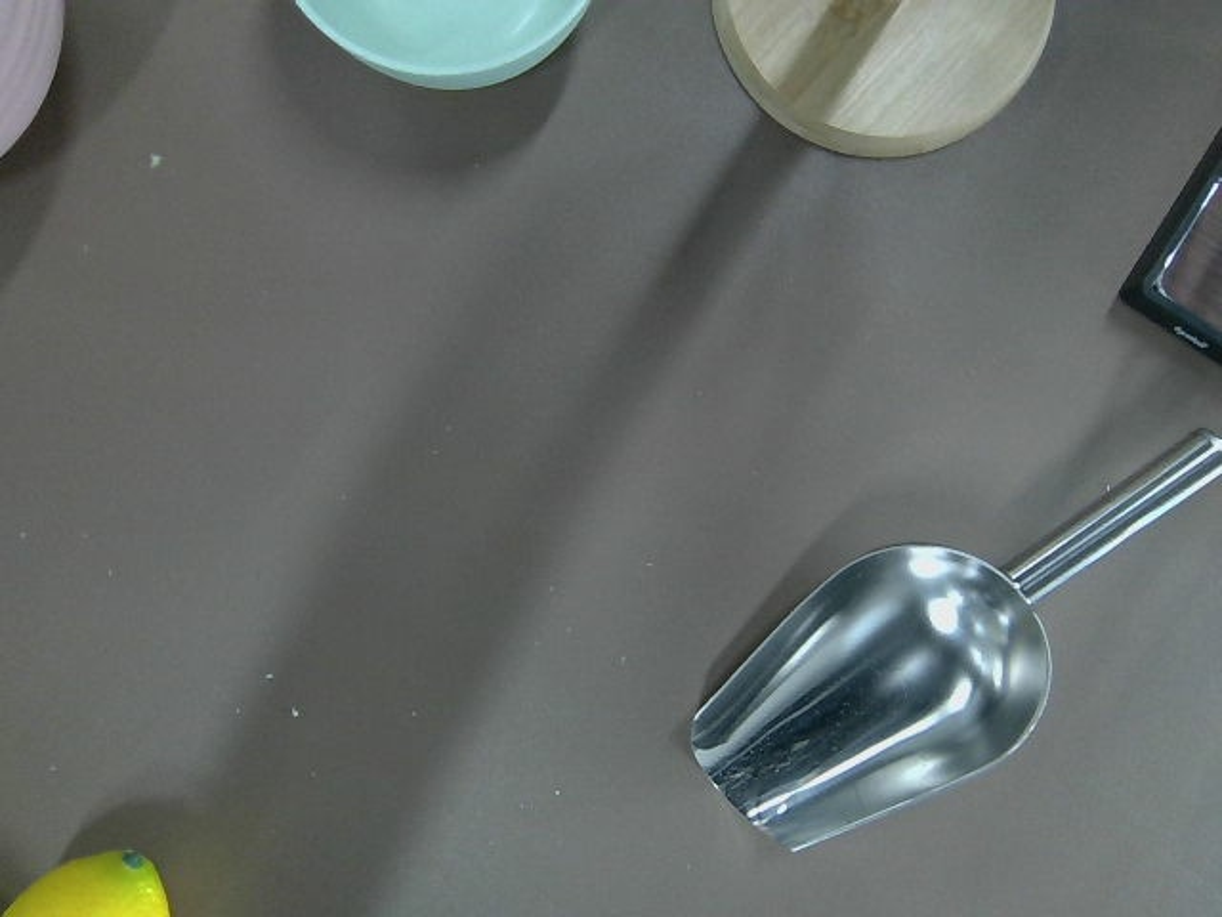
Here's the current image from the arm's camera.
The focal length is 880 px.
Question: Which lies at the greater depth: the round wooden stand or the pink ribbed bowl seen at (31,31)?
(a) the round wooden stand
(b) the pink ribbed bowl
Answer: (a) the round wooden stand

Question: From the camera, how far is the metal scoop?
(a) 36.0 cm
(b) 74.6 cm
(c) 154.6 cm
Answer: (a) 36.0 cm

